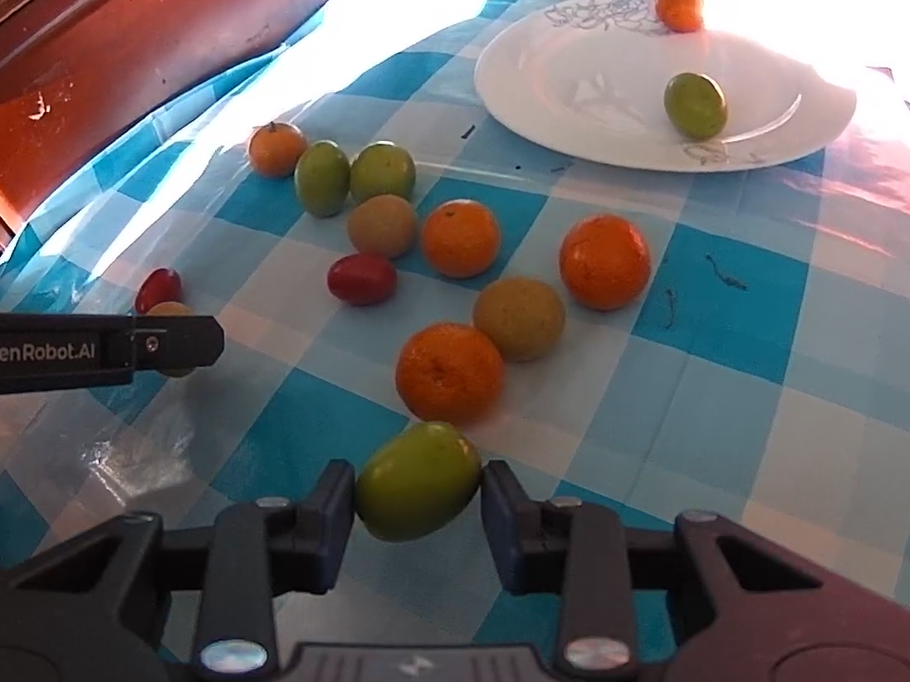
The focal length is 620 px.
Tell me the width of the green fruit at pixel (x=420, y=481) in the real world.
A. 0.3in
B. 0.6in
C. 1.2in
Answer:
C
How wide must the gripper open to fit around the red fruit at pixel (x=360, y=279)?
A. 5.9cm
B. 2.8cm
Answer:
B
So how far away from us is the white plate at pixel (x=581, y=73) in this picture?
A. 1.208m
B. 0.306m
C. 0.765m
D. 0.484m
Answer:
B
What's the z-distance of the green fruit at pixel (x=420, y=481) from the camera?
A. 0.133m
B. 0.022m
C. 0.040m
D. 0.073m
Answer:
A
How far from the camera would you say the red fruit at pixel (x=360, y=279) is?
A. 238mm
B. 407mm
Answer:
A
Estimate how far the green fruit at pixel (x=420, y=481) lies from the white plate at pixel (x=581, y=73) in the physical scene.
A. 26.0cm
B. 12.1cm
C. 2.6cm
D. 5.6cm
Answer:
A
